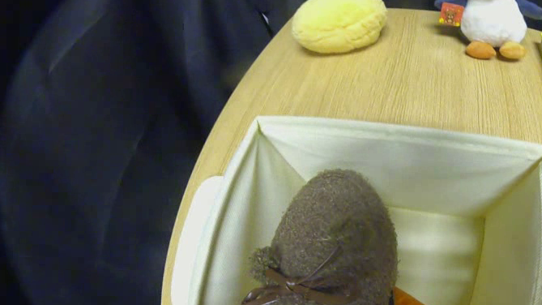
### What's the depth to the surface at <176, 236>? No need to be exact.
That's 44 centimetres.

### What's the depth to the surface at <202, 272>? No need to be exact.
That's 16 centimetres.

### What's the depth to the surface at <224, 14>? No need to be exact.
That's 81 centimetres.

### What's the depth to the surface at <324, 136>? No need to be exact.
That's 19 centimetres.

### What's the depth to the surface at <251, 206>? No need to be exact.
That's 21 centimetres.

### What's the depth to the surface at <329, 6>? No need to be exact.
That's 38 centimetres.

